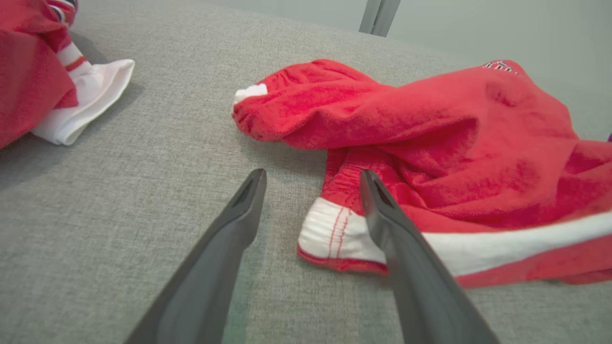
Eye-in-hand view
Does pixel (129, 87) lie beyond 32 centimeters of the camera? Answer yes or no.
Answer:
no
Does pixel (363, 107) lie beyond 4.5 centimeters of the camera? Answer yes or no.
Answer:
yes
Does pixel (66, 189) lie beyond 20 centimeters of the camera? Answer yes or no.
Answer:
no
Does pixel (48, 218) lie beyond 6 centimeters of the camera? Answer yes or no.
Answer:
yes
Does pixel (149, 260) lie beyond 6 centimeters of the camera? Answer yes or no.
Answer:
yes
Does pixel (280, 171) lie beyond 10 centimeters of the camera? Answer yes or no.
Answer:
yes
